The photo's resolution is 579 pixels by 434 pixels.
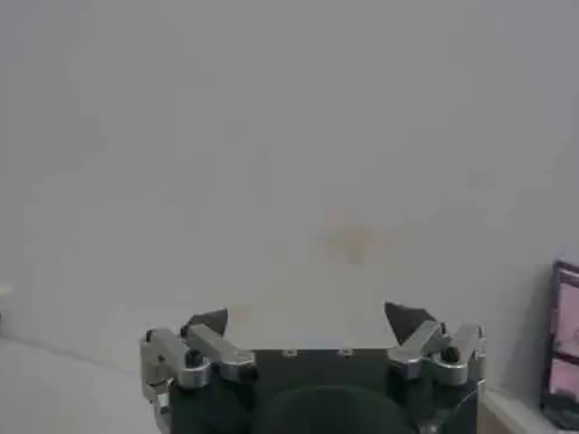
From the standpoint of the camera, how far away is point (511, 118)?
26.03 inches

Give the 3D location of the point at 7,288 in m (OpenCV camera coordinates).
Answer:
(-0.261, 0.066, 0.358)

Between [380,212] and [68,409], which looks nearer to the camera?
[68,409]

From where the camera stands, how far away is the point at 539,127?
26.21 inches

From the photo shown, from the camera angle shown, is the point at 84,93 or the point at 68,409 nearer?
the point at 68,409

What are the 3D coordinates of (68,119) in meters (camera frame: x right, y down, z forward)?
(-0.356, -0.156, 0.630)

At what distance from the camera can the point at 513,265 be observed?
0.677 meters

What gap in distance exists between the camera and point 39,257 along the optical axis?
2.044ft

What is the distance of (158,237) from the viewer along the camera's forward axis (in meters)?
0.634

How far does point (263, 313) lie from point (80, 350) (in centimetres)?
30.2

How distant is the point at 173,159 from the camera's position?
0.631 m

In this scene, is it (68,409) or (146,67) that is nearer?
(68,409)

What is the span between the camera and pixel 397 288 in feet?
2.187

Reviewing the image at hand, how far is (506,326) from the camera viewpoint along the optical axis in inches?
26.89

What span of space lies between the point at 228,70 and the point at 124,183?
0.810ft

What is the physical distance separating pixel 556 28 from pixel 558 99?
117mm

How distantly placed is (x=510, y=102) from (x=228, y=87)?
47.4 cm

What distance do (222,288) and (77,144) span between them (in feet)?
1.079

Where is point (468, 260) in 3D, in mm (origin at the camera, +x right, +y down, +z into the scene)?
(311, 75, 671)

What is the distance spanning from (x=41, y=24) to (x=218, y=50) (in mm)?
289

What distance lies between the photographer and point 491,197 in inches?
26.26
